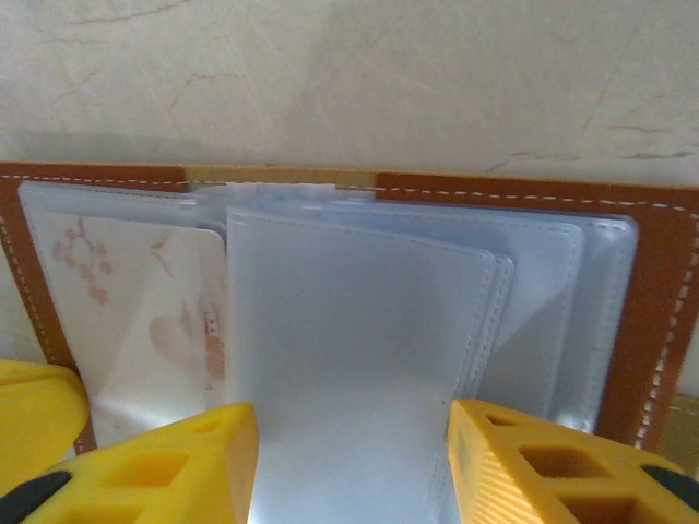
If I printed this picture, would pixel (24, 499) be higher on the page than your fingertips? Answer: No.
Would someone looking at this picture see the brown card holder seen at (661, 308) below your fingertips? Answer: No.
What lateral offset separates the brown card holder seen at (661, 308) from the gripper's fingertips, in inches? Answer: 2.2 inches right.
